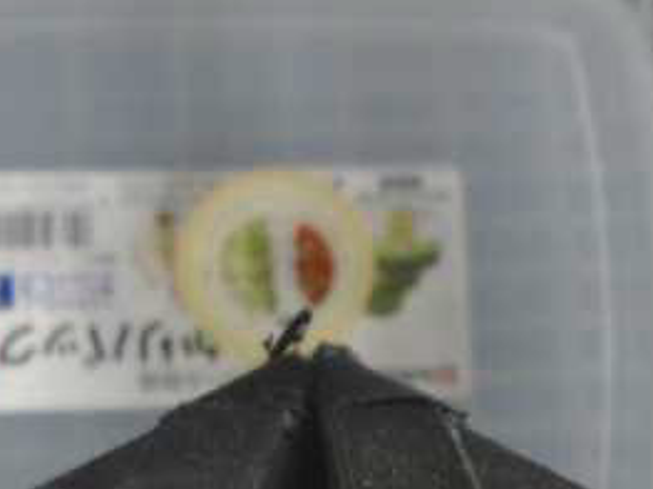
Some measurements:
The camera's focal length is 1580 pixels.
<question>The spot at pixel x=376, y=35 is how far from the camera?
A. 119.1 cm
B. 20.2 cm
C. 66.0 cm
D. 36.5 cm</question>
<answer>D. 36.5 cm</answer>
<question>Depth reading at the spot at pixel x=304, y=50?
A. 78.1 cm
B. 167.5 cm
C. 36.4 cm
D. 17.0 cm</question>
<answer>C. 36.4 cm</answer>
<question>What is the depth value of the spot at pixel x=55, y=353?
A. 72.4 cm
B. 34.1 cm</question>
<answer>B. 34.1 cm</answer>
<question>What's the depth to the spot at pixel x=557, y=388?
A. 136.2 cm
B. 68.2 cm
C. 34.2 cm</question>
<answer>C. 34.2 cm</answer>
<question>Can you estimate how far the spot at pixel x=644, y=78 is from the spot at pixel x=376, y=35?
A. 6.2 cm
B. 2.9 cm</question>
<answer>A. 6.2 cm</answer>
